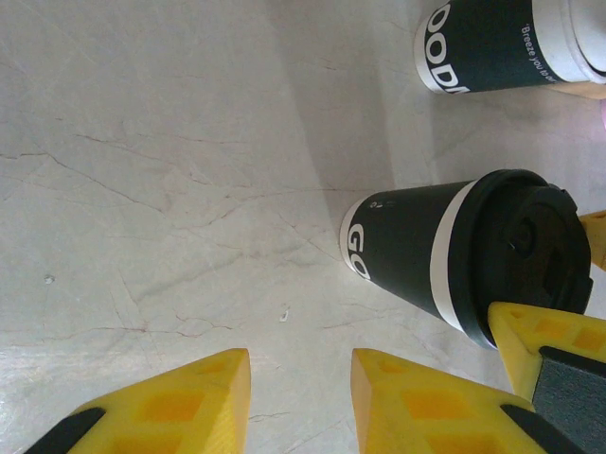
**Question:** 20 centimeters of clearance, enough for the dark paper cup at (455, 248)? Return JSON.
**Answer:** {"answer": true}

